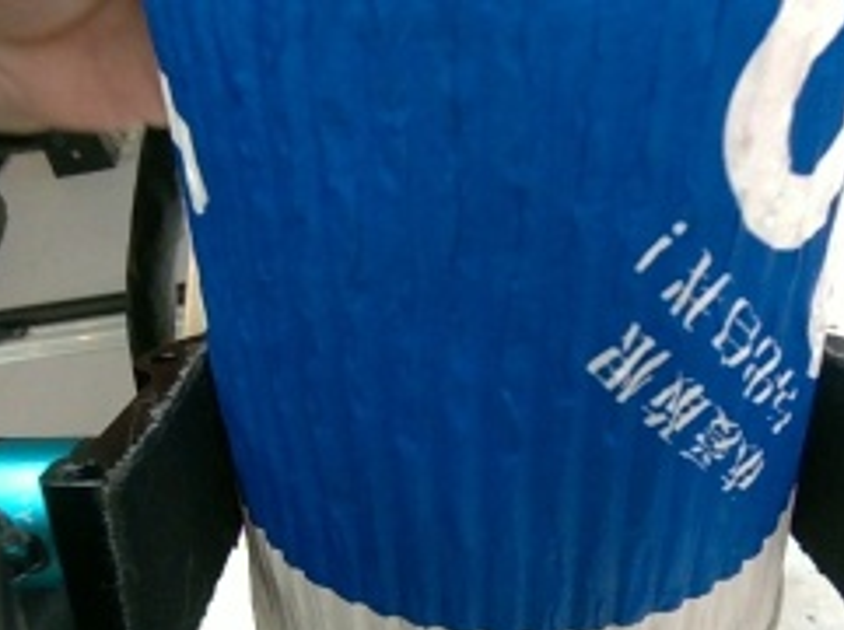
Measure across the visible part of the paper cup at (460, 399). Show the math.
Actual size ≈ 6.3 cm
Opposite edges: (222, 399), (807, 399)
Apparent size = 807 - 222 = 585 px
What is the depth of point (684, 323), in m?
0.066
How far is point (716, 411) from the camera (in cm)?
7.2
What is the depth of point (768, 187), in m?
0.063
